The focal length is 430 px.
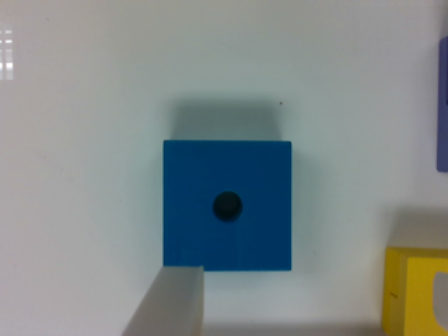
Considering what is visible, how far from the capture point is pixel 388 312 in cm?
24.3

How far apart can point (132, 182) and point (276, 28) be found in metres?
0.122

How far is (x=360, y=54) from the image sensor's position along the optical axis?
0.251m

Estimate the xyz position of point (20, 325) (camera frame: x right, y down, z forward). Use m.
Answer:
(-0.116, 0.090, 0.246)

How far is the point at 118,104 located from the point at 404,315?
0.631ft

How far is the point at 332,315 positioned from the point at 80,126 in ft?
0.595

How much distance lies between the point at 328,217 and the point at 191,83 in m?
0.112

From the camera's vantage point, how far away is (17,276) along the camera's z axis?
0.246m

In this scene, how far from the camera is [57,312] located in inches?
9.71

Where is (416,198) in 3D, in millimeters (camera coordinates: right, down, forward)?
(112, 18, 252)

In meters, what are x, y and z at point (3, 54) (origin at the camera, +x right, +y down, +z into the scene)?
(-0.125, -0.063, 0.245)

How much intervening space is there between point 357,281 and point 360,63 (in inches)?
4.96

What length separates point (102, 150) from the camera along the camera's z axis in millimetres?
247

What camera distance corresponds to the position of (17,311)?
0.807 feet

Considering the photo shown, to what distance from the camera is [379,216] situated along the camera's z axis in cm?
25.2

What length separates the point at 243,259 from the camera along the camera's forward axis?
0.220 meters

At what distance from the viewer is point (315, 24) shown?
25.0cm

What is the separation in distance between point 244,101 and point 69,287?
0.146 metres
